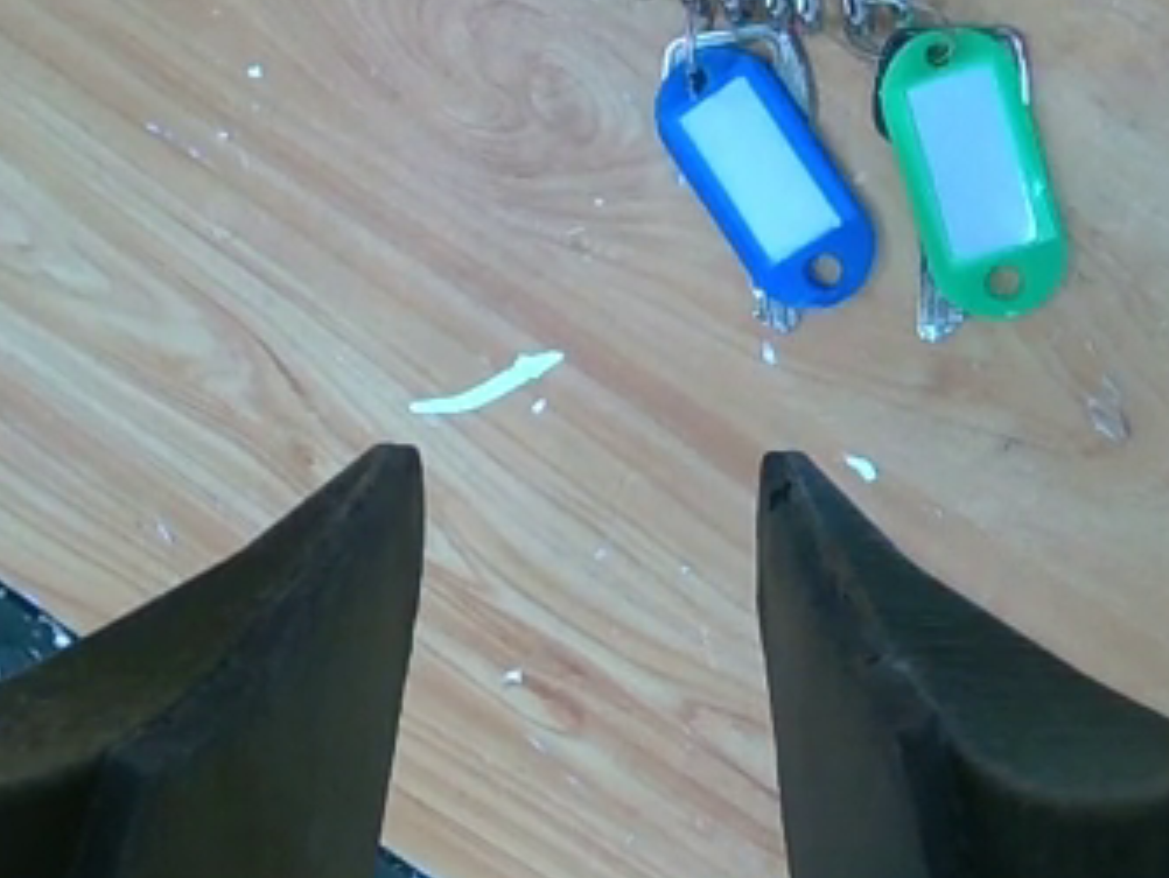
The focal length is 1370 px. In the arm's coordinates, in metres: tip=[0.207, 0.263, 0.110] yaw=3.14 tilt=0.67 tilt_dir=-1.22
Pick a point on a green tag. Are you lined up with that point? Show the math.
Green tag: pixel (974, 169)
Spot straight below the gripper: (749, 289)
Offset right in the image ≈ 0.037 m
Offset up in the image ≈ 0.023 m
Image right, in the arm's axes = (cos(yaw), sin(yaw)) = (cos(3.14), sin(3.14)) = (-1.000, 0.002)
Image up, in the arm's axes = (-sin(yaw), cos(yaw)) = (-0.002, -1.000)
Move = offset right × image right + offset up × image up = 0.037 × (-1.000, 0.002) + 0.023 × (-0.002, -1.000) = (-0.037, -0.023) m
New position = tip + move = (0.207, 0.263) + (-0.037, -0.023) = (0.170, 0.240) m
Length of the move = √((-0.037)² + (-0.023)²) = 0.044 m
Lined up (within 0.02 m)? 0.044 ≥ 0.02, so no
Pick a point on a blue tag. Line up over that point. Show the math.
Blue tag: pixel (764, 176)
Spot straight below the gripper: (749, 289)
Offset right in the image ≈ 0.003 m
Offset up in the image ≈ 0.020 m
Image right, in the arm's axes = (cos(yaw), sin(yaw)) = (cos(3.14), sin(3.14)) = (-1.000, 0.002)
Image up, in the arm's axes = (-sin(yaw), cos(yaw)) = (-0.002, -1.000)
Move = offset right × image right + offset up × image up = 0.003 × (-1.000, 0.002) + 0.020 × (-0.002, -1.000) = (-0.003, -0.020) m
New position = tip + move = (0.207, 0.263) + (-0.003, -0.020) = (0.204, 0.243) m
Length of the move = √((-0.003)² + (-0.020)²) = 0.02022 m
Lined up to begin with (within 0.02 m)? 0.02022 ≥ 0.02, so no
